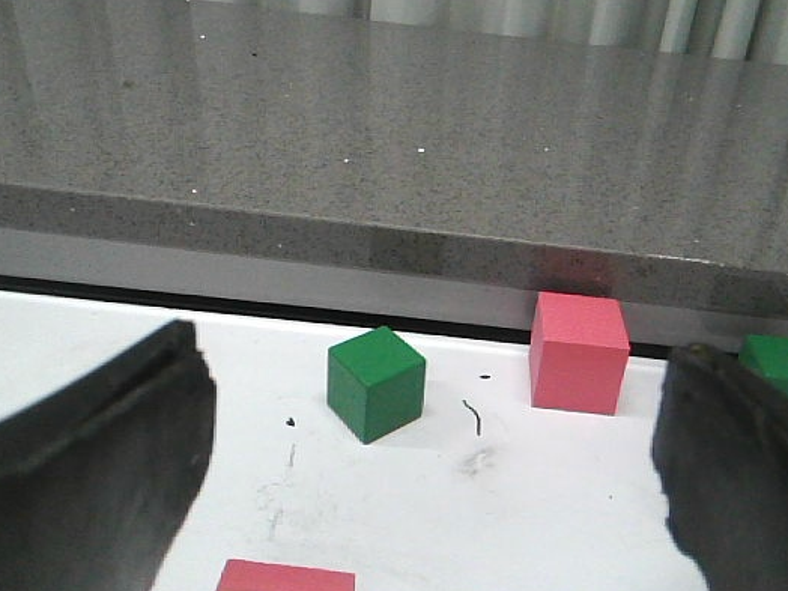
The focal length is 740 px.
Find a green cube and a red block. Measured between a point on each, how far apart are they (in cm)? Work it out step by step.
Green cube: pixel (378, 375), depth ≈ 47.3 cm
Red block: pixel (578, 339), depth ≈ 50.8 cm
Difference in the image plane ≈ 13.5 cm
Depth difference = 50.8 - 47.3 = 3.5 cm
Straight-line distance = √(difference in the image plane² + depth difference²) = √(13.5² + 3.5²) = 13.9 cm
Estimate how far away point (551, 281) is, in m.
0.567
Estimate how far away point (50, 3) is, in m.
1.022
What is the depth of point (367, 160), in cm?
65.8
